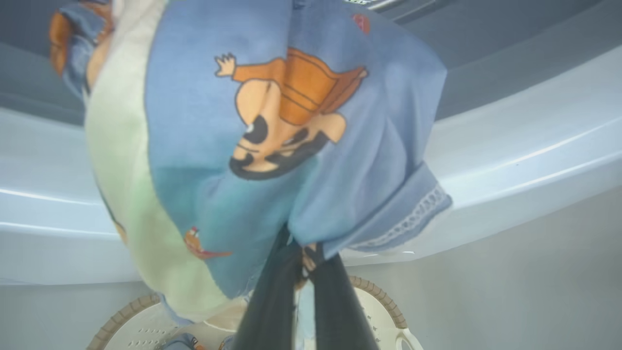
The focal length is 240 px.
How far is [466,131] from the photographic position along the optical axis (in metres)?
0.140

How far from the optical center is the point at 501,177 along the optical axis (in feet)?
0.504

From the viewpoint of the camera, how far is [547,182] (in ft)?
0.494

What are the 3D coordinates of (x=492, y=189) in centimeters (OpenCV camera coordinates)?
(12.4, 0.2, 16.0)

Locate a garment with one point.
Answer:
[271, 146]

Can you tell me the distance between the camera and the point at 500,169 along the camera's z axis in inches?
5.95

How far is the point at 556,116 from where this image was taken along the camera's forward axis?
0.124 meters

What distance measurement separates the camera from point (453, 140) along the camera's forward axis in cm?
14.6

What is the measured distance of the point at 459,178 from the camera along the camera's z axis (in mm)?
162

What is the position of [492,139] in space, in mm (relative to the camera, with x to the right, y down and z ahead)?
(111, -29, 143)

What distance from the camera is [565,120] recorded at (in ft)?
0.408

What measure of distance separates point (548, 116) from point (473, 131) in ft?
0.125
